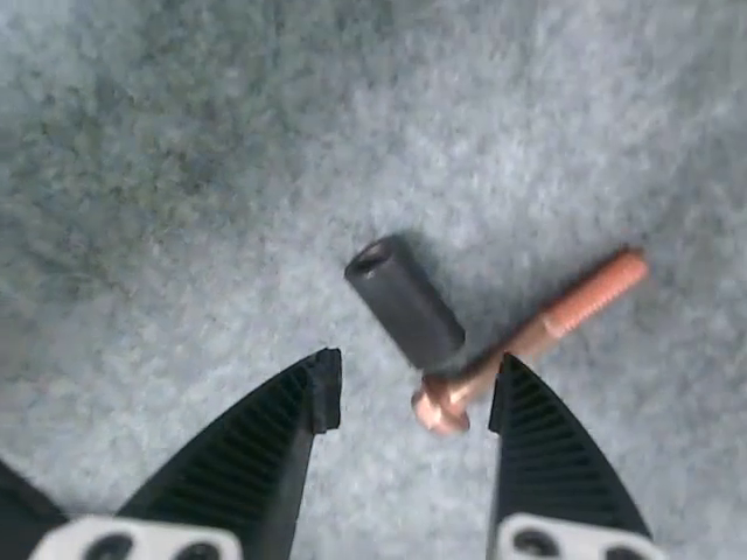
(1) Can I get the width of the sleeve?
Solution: About 0.02 m
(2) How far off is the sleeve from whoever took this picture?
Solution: About 0.14 m
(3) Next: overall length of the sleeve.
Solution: About 0.04 m
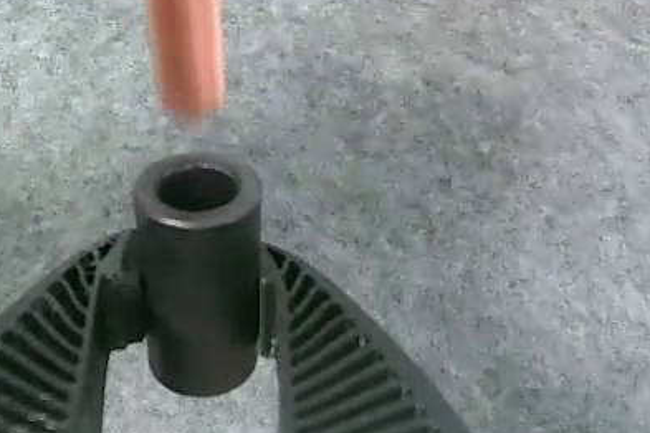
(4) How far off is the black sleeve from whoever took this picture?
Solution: About 0.11 m
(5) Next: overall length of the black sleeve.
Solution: About 0.04 m
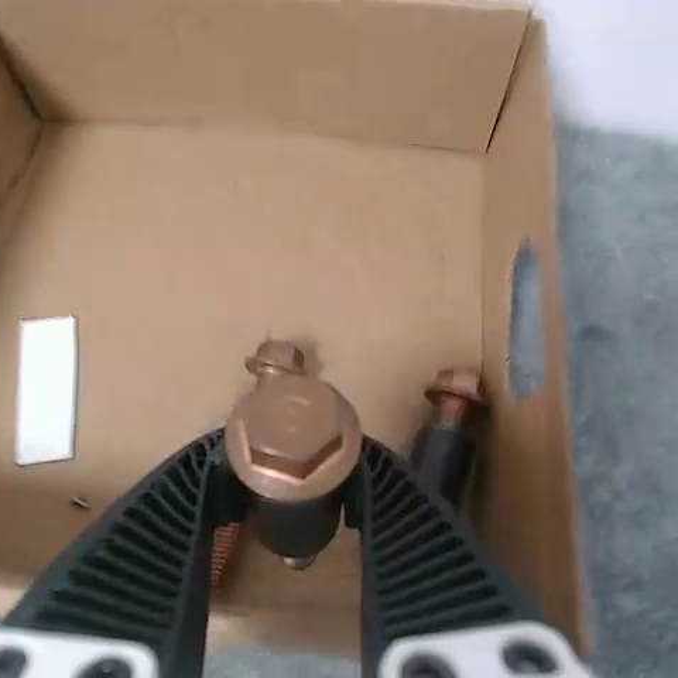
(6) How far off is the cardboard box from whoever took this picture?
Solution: About 0.25 m
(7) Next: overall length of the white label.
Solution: About 0.05 m
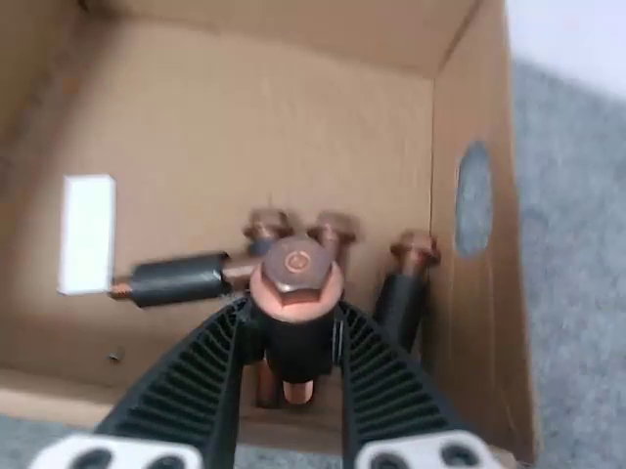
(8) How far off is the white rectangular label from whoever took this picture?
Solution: About 0.21 m
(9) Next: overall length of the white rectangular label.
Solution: About 0.06 m
